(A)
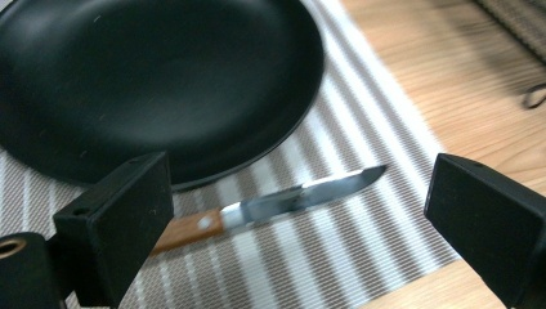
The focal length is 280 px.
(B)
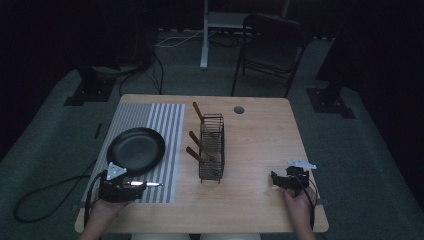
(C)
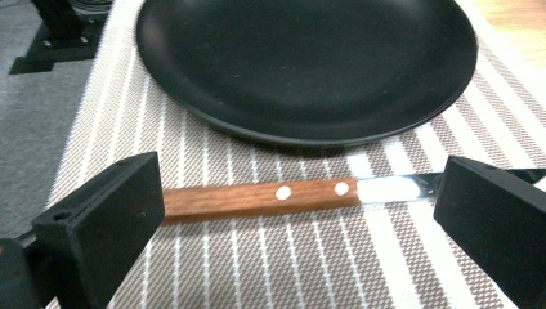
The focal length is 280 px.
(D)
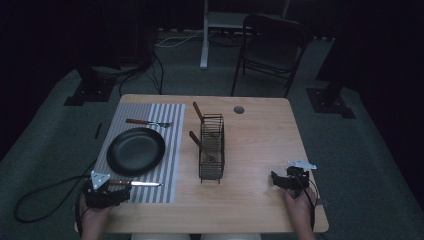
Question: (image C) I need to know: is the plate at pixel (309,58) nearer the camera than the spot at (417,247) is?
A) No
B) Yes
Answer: A

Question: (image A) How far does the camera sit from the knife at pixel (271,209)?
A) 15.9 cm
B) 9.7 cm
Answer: A

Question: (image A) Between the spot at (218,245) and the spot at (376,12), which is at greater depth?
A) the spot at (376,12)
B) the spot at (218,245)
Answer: A

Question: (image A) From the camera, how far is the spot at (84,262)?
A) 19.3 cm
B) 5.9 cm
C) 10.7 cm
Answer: B

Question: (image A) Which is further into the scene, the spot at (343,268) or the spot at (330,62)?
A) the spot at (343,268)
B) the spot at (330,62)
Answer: B

